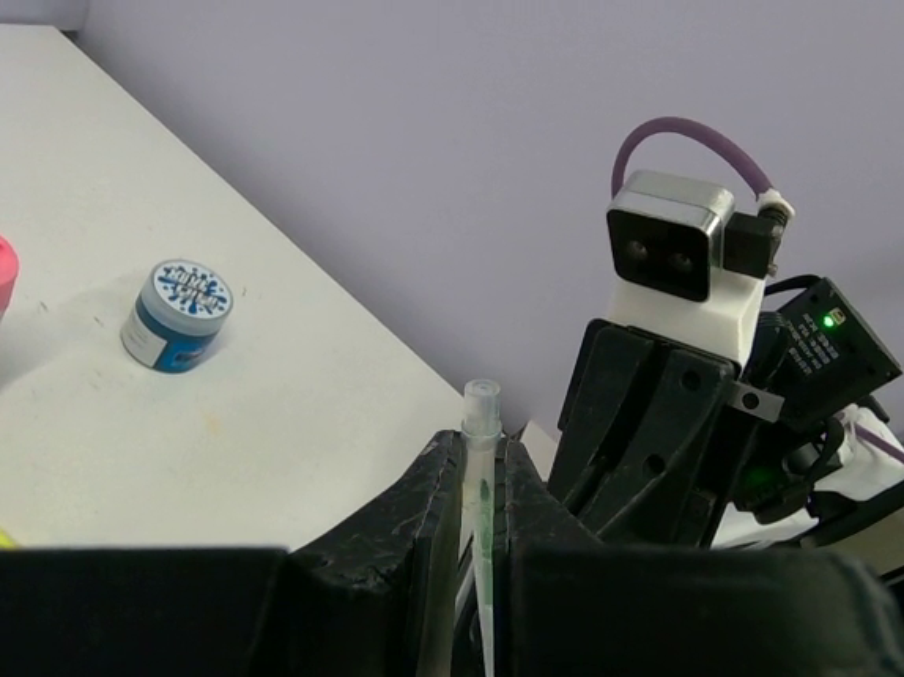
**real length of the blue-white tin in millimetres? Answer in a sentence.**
The longest measurement of the blue-white tin is around 91 millimetres.

